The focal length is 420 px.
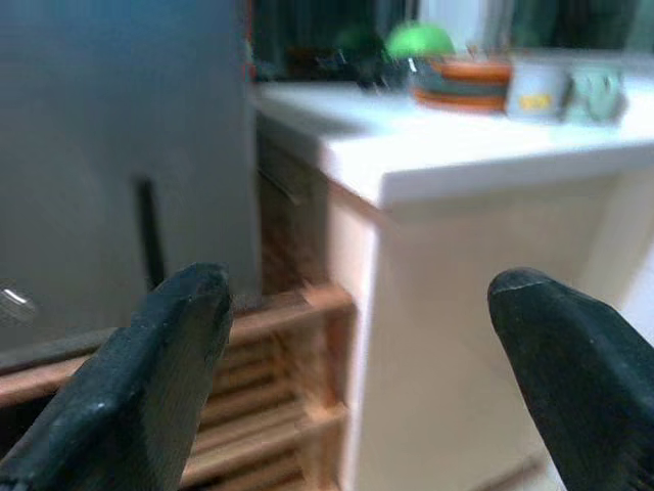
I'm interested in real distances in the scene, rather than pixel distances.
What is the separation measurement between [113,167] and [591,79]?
690 millimetres

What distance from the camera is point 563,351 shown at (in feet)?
0.239

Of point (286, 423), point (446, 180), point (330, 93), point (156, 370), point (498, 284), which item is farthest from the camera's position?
point (330, 93)

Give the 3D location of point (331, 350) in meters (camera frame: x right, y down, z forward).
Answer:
(0.001, 0.130, 0.517)

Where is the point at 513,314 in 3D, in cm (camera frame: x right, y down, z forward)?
(4.0, 1.5, 9.1)

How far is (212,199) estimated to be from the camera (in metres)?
0.338

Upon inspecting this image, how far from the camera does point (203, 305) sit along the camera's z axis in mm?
81

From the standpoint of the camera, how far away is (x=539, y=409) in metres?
0.082

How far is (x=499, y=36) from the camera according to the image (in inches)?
39.14

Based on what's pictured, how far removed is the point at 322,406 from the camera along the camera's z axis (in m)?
0.550

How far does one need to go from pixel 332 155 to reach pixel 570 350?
37.6 cm

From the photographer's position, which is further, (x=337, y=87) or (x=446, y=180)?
(x=337, y=87)

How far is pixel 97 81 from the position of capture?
0.271m

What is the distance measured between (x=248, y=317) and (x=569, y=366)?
36.5 cm

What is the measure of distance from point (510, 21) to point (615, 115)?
1.514 feet

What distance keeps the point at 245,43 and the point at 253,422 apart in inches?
17.49

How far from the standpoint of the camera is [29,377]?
346mm

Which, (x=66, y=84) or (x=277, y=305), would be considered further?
(x=277, y=305)

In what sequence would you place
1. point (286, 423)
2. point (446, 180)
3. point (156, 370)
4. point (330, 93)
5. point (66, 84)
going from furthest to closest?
point (330, 93), point (286, 423), point (446, 180), point (66, 84), point (156, 370)

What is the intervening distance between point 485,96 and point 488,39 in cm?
34.6

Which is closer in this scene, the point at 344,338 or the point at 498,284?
the point at 498,284

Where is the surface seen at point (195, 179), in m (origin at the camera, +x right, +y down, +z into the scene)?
(-0.105, -0.051, 0.325)

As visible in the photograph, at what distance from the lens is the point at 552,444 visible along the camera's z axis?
0.078m
